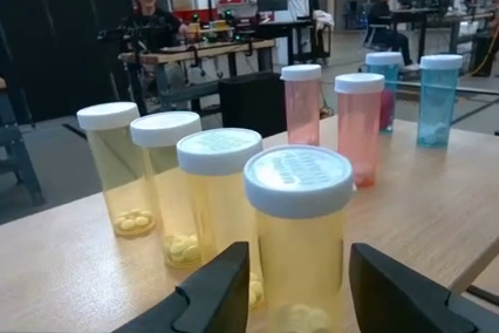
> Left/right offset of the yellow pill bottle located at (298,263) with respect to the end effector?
Left: 4 millimetres.
